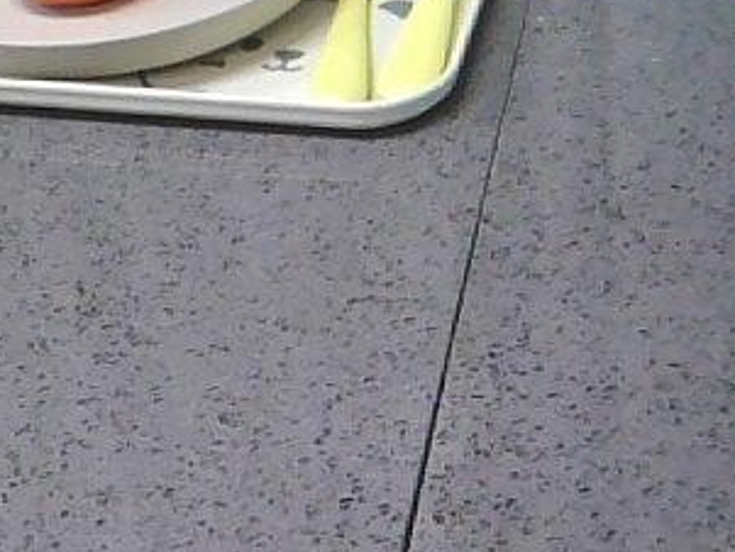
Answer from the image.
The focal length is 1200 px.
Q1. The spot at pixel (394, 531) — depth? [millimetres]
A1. Estimated at 297 millimetres.

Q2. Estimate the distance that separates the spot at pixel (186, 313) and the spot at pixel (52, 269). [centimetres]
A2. About 5.3 centimetres, straight-line.

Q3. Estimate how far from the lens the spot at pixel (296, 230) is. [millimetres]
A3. 395 millimetres, roughly.

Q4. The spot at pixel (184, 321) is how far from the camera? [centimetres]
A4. It's about 36.2 centimetres away.

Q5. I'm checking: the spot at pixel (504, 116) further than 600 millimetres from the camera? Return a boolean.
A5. false

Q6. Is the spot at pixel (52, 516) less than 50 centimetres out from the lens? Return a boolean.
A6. true

